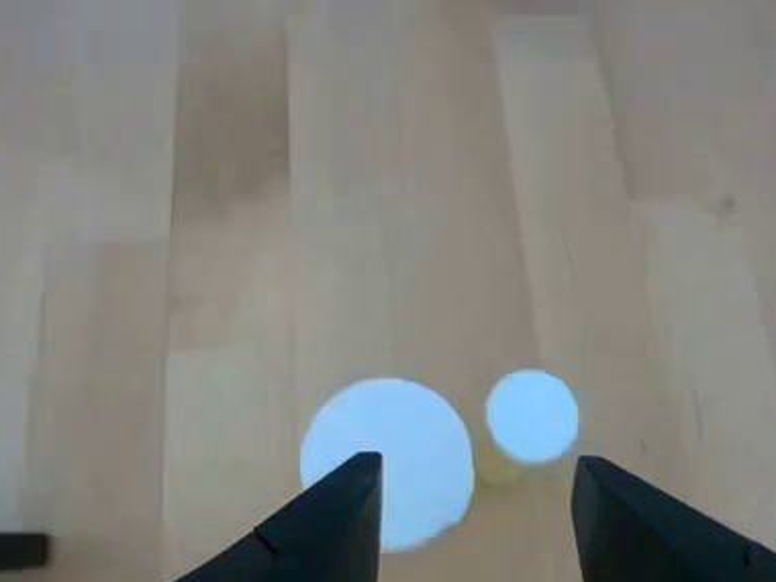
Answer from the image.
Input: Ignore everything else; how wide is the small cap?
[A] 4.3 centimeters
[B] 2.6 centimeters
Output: B
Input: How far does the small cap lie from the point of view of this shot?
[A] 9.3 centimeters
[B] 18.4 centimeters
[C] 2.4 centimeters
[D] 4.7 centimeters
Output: B
